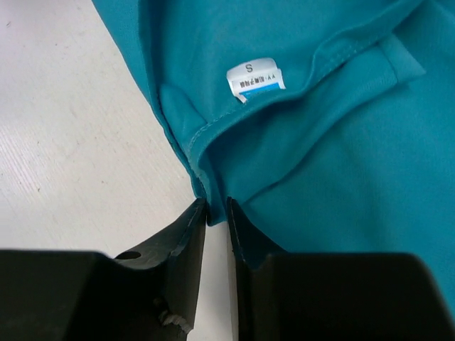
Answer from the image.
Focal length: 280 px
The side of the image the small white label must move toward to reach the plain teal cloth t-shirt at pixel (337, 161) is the right.
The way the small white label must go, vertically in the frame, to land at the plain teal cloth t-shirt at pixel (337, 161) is down.
